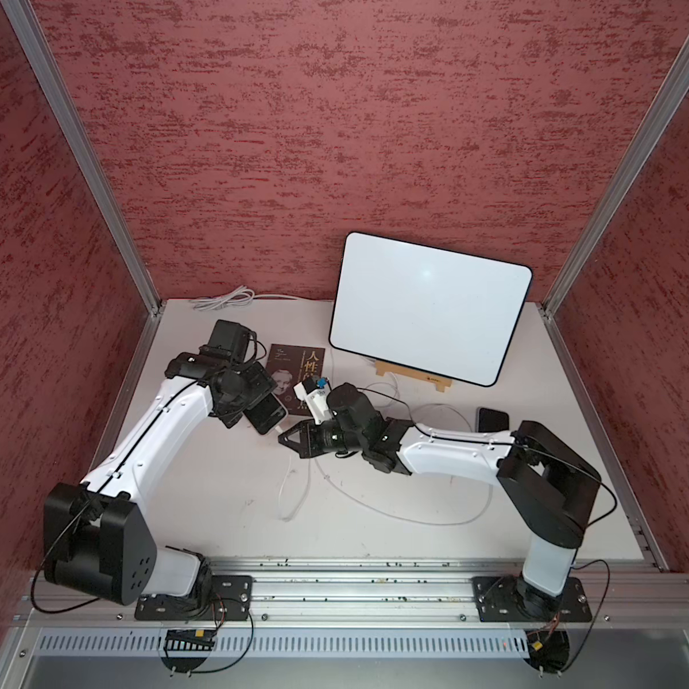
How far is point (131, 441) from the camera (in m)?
0.48
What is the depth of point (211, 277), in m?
1.20
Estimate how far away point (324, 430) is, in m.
0.75
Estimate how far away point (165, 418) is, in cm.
50.7
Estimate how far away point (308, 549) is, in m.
0.81
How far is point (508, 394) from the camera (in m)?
1.05
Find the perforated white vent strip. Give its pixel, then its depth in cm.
(130, 642), 71.1 cm
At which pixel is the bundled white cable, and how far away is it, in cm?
(239, 296), 121.8 cm
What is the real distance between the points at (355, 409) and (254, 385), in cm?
20.5
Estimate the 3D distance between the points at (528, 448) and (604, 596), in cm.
42.3
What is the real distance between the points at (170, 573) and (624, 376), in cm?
101.0
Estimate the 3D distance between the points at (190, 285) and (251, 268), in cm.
19.6
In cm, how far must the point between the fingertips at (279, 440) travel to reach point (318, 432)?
11.2
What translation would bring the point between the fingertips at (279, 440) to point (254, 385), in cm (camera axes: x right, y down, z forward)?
-3.8, -11.5, -6.8
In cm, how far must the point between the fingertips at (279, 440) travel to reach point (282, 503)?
14.7
